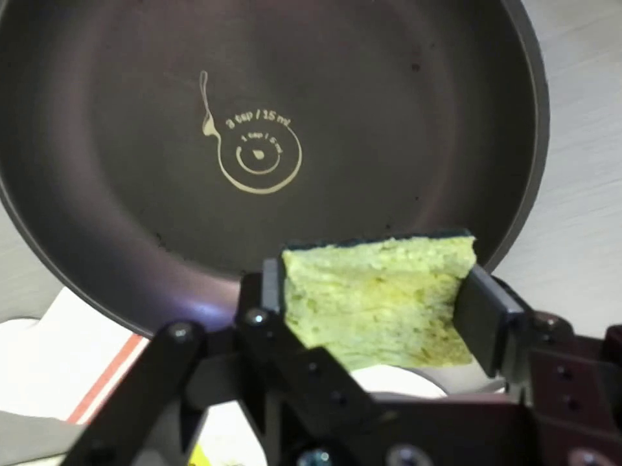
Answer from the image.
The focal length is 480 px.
In the comparison between the yellow-green sponge at (380,291) and the dark frying pan at (264,214), the closer to the camera is the yellow-green sponge.
Of the surface at (256,406) and the surface at (111,266), the one sitting further away is the surface at (111,266).
The depth of the surface at (466,441) is 9 centimetres.
The actual distance between the surface at (256,406) and the dark frying pan at (264,214) is close to 23 centimetres.
By my estimate, the surface at (378,155) is 32 centimetres from the camera.
